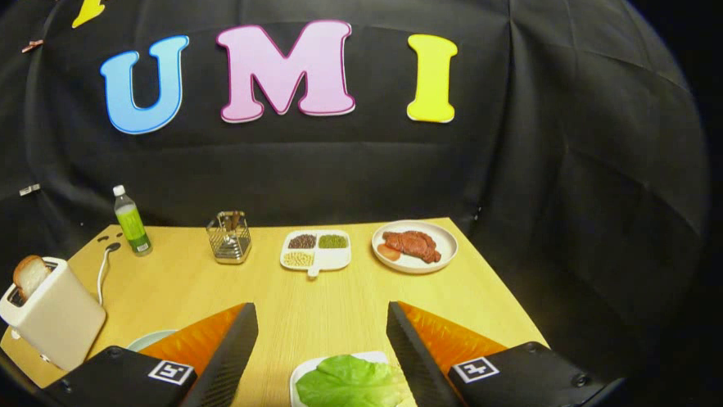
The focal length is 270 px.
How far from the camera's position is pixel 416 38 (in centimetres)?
63.8

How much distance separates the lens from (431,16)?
0.611 metres

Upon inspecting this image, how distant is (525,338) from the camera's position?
0.340 m

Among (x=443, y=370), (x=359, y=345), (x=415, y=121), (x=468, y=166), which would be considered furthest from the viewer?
(x=468, y=166)

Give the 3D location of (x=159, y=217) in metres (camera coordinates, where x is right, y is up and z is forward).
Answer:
(-0.664, -0.058, 0.707)

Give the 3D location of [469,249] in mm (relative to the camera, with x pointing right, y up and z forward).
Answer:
(279, -134, 642)

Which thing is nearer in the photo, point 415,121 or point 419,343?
point 419,343

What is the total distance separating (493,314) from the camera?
412 millimetres

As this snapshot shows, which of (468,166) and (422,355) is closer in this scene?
(422,355)

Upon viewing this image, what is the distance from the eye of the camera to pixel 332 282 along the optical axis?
1.712 ft

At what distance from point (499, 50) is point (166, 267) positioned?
4.105 ft

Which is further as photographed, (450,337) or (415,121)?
(415,121)

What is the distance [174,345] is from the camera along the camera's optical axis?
0.254 feet

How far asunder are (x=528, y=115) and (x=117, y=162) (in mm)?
1374

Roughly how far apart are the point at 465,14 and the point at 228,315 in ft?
3.346

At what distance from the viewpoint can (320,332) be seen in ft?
1.280

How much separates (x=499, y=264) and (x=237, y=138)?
1010 mm

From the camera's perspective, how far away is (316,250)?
1.959ft

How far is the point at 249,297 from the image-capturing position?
45.5cm

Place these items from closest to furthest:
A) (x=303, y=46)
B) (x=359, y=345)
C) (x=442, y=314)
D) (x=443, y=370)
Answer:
(x=443, y=370) < (x=359, y=345) < (x=442, y=314) < (x=303, y=46)

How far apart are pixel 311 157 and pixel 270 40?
403mm

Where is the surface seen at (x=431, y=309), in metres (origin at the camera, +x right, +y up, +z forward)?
(0.131, -0.219, 0.441)

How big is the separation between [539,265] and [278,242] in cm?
84.8
